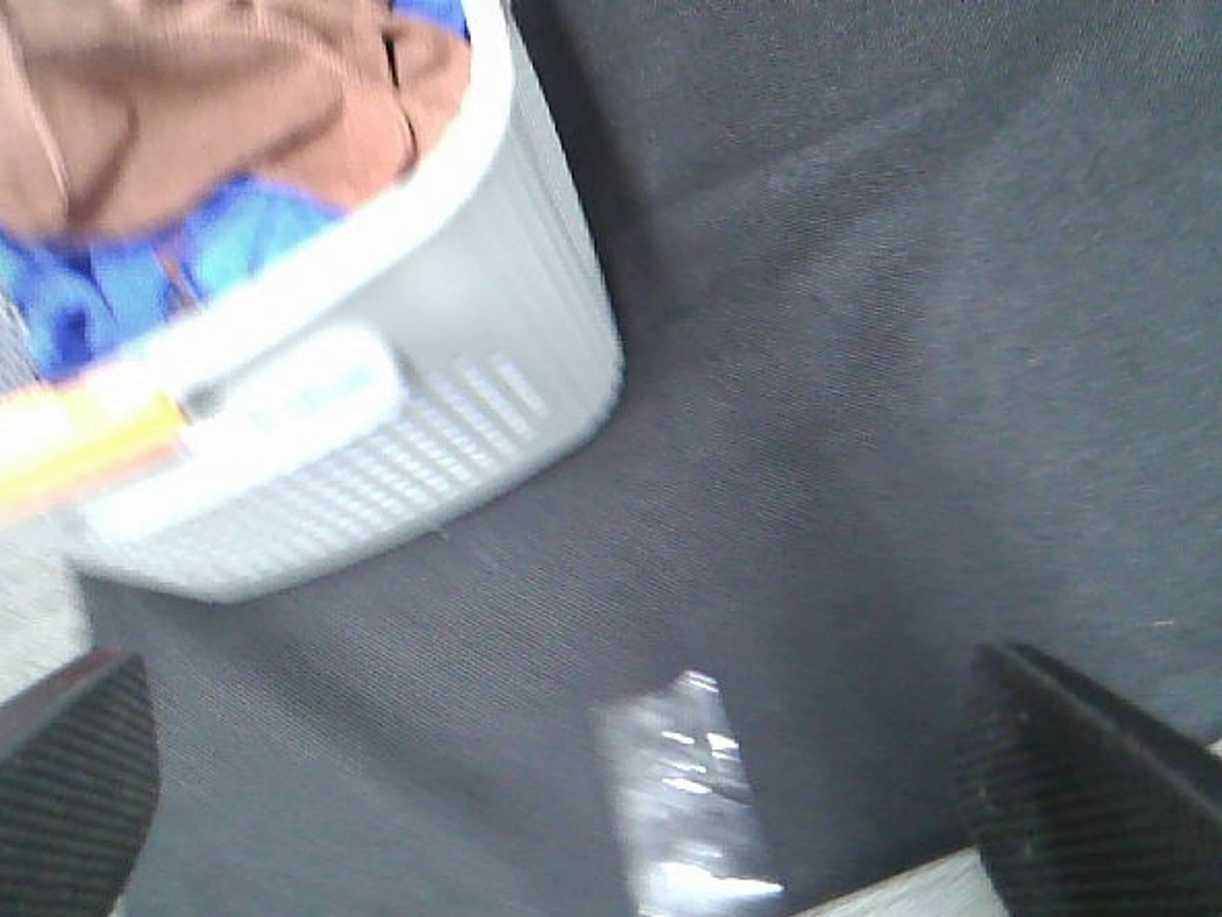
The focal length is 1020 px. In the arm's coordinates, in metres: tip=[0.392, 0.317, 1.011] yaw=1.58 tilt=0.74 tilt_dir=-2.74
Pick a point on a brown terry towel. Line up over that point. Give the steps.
Brown terry towel: at (209, 104)
Where the gripper would land: (792, 764)
Gap right in the image ≈ -0.220 m
Gap up in the image ≈ 0.267 m
Image right, in the arm's axes = (cos(yaw), sin(yaw)) = (cos(1.58), sin(1.58)) = (-0.009, 1.000)
Image up, in the arm's axes = (-sin(yaw), cos(yaw)) = (-1.000, -0.009)
Move = gap right × image right + gap up × image up = -0.220 × (-0.009, 1.000) + 0.267 × (-1.000, -0.009) = (-0.265, -0.222) m
New position = tip + move = (0.392, 0.317) + (-0.265, -0.222) = (0.127, 0.095) m
Length of the move = √((-0.265)² + (-0.222)²) = 0.346 m
Lined up already (within 0.02 m)? 0.346 ≥ 0.02, so no
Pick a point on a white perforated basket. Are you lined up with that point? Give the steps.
White perforated basket: at (502, 391)
Where the gripper would land: (792, 764)
Gap right in the image ≈ -0.084 m
Gap up in the image ≈ 0.123 m
Image right, in the arm's axes = (cos(yaw), sin(yaw)) = (cos(1.58), sin(1.58)) = (-0.009, 1.000)
Image up, in the arm's axes = (-sin(yaw), cos(yaw)) = (-1.000, -0.009)
Move = gap right × image right + gap up × image up = -0.084 × (-0.009, 1.000) + 0.123 × (-1.000, -0.009) = (-0.122, -0.085) m
New position = tip + move = (0.392, 0.317) + (-0.122, -0.085) = (0.270, 0.232) m
Length of the move = √((-0.122)² + (-0.085)²) = 0.149 m
Lined up (within 0.02 m)? 0.149 ≥ 0.02, so no
